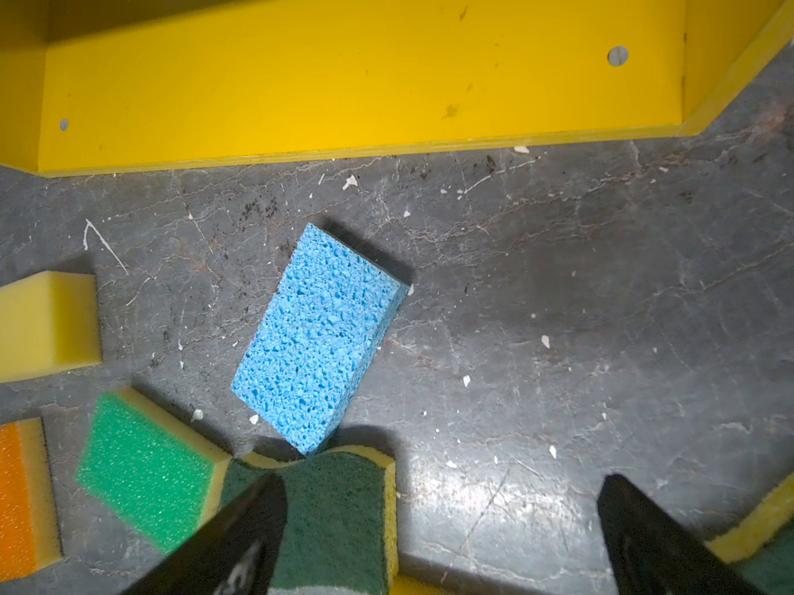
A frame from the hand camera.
Which way, right or left, should the robot turn its wrist to bring the bright green sponge at (152, 467) to the middle of the picture?
(1) left
(2) right
=> 1
A mislabeled point sits on the bright green sponge at (152, 467) although it was supposed to mark the light blue sponge at (334, 304). Is the mistake an offset to the left or right?
(1) right
(2) left
=> 2
Viewed upside down, would the bright green sponge at (152, 467) look higher in the photo than the light blue sponge at (334, 304)?
(1) no
(2) yes
=> 2
